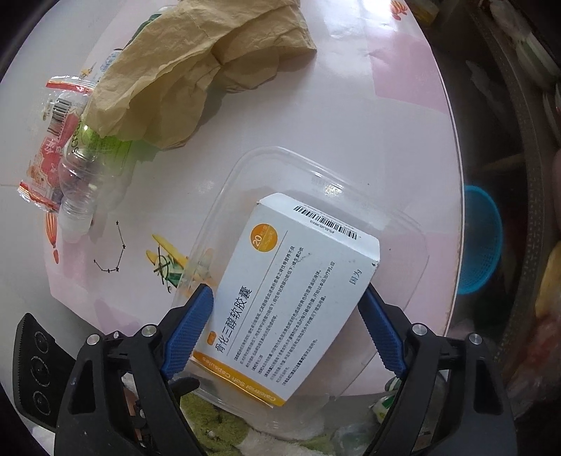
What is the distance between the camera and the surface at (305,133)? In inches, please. 5.9 in
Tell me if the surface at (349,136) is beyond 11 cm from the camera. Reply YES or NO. YES
